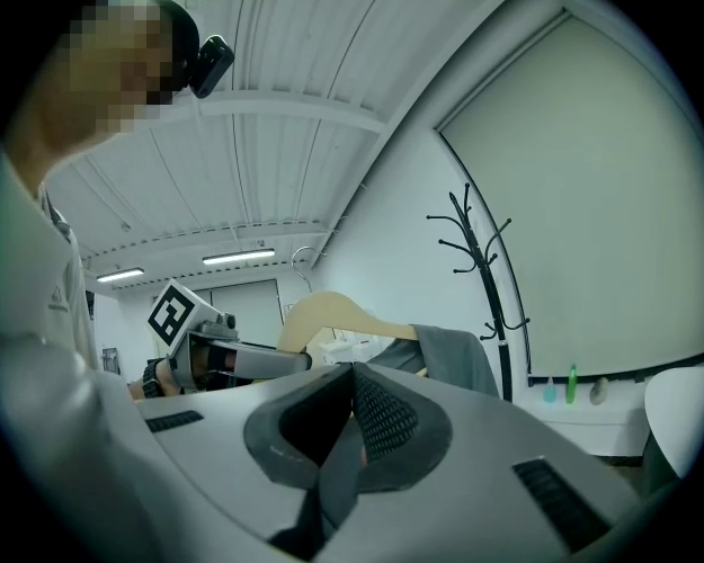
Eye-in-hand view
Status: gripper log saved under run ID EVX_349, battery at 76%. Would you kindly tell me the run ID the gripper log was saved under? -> The gripper log was saved under run ID EVX_349.
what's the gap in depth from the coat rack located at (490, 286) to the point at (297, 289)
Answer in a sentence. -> The extra depth of the point at (297, 289) over the coat rack located at (490, 286) is 360.0 centimetres.
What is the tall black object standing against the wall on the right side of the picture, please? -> It is a coat rack with several curved hooks.
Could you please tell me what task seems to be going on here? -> Handling a garment on a hanger
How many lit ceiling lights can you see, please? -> Two lights
